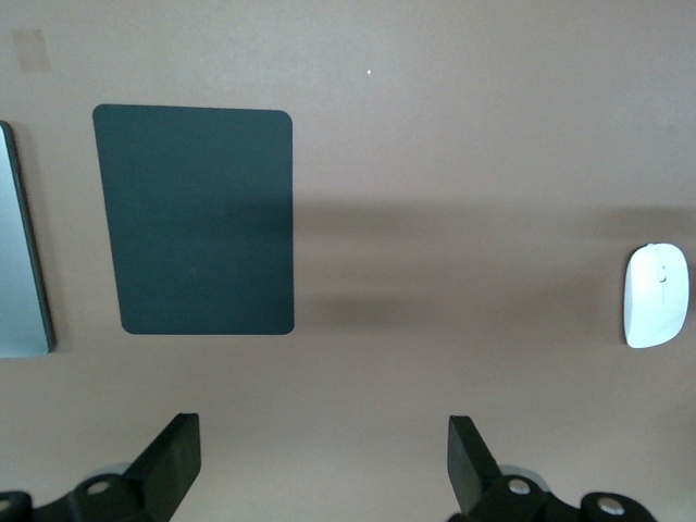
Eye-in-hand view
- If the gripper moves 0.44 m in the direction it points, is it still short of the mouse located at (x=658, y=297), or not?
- no
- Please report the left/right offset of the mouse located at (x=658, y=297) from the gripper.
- right 31.2 cm
